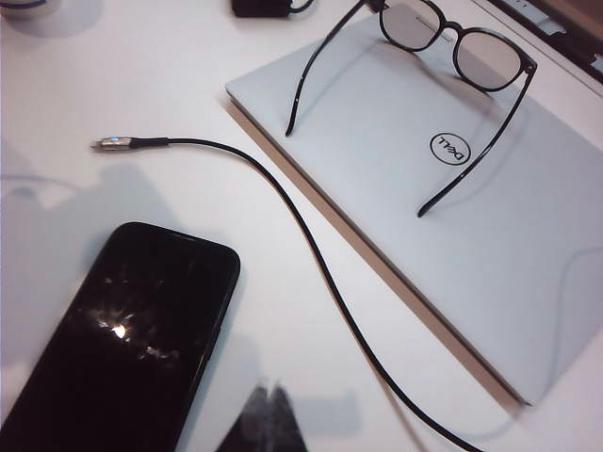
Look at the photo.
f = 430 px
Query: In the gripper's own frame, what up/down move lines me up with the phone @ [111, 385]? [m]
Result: Move the gripper 0.101 meters down.
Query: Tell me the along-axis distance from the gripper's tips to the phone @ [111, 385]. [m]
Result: Close to 0.079 meters.
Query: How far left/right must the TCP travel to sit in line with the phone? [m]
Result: Something like 0.091 meters to the left.
